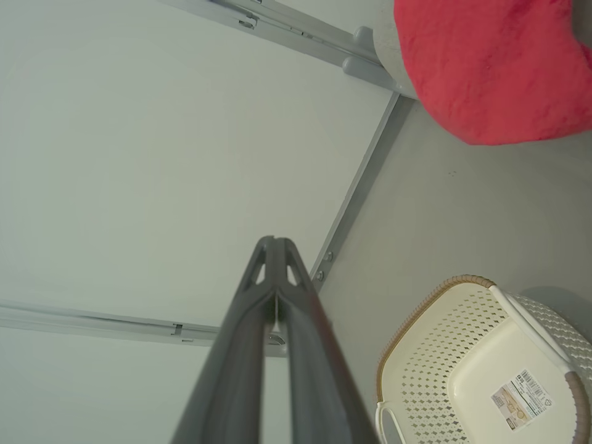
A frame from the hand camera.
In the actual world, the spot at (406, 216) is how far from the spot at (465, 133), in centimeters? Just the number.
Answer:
58.8
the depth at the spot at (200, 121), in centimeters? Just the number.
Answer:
76.0
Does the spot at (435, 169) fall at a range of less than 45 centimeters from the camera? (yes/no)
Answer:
no
